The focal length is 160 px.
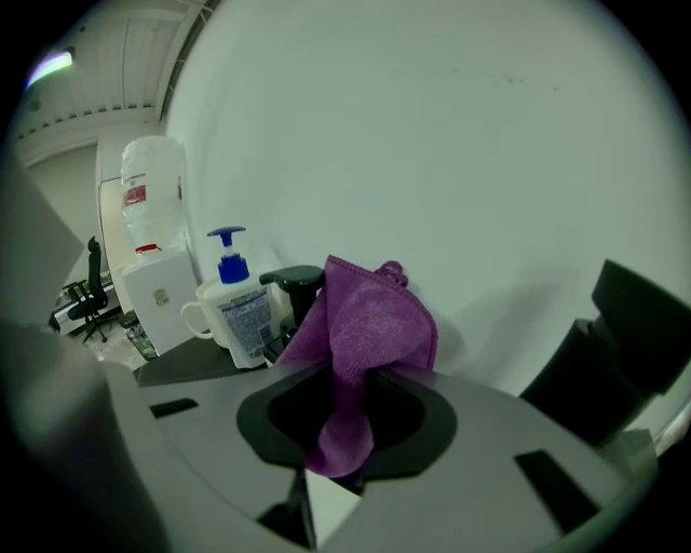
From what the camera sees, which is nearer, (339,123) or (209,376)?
(339,123)

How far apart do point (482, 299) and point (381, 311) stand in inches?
2.63

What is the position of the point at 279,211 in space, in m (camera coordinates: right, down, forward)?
(-0.072, -0.068, 0.158)

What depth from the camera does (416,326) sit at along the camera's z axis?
9.8 cm

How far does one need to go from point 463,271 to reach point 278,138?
0.660ft

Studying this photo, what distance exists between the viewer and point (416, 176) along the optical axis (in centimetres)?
8.6

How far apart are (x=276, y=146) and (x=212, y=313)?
0.606ft

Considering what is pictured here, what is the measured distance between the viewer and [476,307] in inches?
3.54

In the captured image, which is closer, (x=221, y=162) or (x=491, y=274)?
(x=491, y=274)

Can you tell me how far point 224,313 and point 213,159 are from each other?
0.992 feet

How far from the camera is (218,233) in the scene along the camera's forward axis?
0.440 feet

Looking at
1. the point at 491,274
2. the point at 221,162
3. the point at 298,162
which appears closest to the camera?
the point at 491,274

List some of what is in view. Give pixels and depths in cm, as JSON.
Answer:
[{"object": "black soap dispenser", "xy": [294, 283], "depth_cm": 11.4}, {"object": "cloth", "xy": [374, 324], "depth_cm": 9.5}]

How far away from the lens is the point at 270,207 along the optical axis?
0.538ft

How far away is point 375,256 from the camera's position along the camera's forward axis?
0.118 m

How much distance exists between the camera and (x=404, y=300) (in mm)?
101

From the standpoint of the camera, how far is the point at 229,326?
149 mm

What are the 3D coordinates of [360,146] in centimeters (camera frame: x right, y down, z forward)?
(0.9, -9.0, 9.6)
